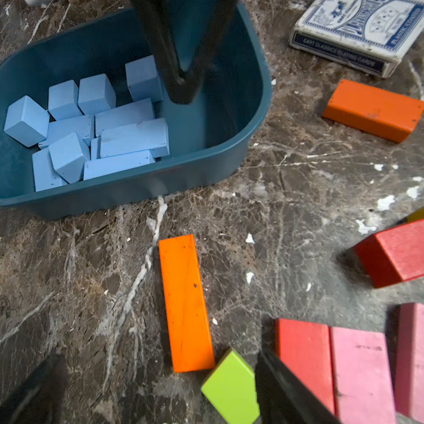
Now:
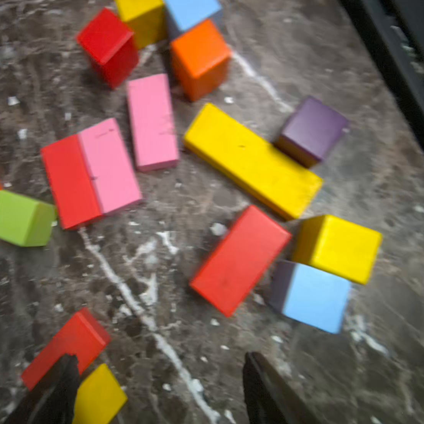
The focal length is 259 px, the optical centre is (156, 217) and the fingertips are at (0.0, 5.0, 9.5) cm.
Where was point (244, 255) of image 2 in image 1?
out of view
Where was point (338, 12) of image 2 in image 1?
out of view
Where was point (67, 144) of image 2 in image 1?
[312, 331]
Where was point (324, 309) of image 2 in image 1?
out of view
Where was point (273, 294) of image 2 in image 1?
out of view
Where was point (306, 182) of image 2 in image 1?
out of view
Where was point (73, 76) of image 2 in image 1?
[328, 247]
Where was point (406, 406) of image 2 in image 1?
out of view
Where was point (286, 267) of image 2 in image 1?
out of view
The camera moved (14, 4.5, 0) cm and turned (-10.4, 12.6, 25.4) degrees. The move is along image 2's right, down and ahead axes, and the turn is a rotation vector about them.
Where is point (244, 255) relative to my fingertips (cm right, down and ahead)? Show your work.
Match in image 1: out of view, so can't triangulate
Depth by eye ≈ 15.3 cm
Right of the camera = (x - centre x) × depth / focal length = (244 - 156) × 15.3 / 259 = 5.2 cm
Down from the camera = (y - centre y) × depth / focal length = (255 - 217) × 15.3 / 259 = 2.2 cm
Offset = (right, down, depth) - fingertips = (5.2, 2.2, 15.3) - (0.0, 5.0, 9.5) = (5.2, -2.8, 5.8) cm
If I closed now, would that point be between the fingertips? no
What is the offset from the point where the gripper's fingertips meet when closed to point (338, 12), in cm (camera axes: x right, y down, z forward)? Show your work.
Match in image 1: out of view, so can't triangulate
Depth by eye ≈ 18.7 cm
Right of the camera ≈ 13.3 cm
Down from the camera ≈ -13.9 cm
Offset = (right, down, depth) - fingertips = (13.3, -13.9, 18.7) - (0.0, 5.0, 9.5) = (13.3, -18.9, 9.2) cm
If I closed now, would that point be between the fingertips? no
